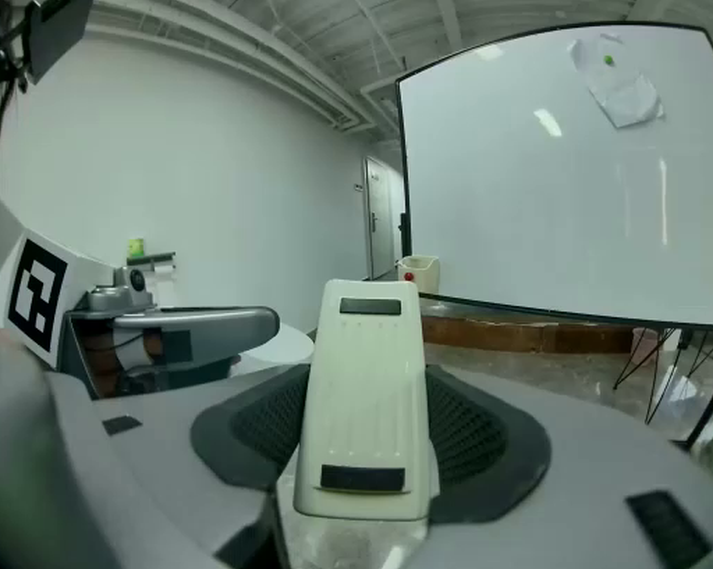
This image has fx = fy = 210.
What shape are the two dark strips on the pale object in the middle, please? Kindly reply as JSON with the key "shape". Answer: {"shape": "rectangular"}
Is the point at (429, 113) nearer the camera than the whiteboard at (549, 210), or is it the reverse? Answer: The whiteboard at (549, 210).
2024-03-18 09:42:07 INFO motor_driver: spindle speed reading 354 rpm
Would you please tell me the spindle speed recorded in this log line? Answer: The recorded spindle speed is 354 rpm.
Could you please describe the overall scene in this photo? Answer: This is a wide-angle indoor view from a gripper, with grey and black gripper parts around a pale cream object that has two dark strips. Behind it are a plain light wall, a door and a large board with a crumpled sheet of paper on it. White pipes run along the ceiling.
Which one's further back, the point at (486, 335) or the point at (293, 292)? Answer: The point at (293, 292).
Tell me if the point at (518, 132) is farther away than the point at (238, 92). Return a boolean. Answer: False
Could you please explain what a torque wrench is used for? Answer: A torque wrench is used to tighten bolts or nuts to a specific torque.
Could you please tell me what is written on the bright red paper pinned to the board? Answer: The paper is white, not red.
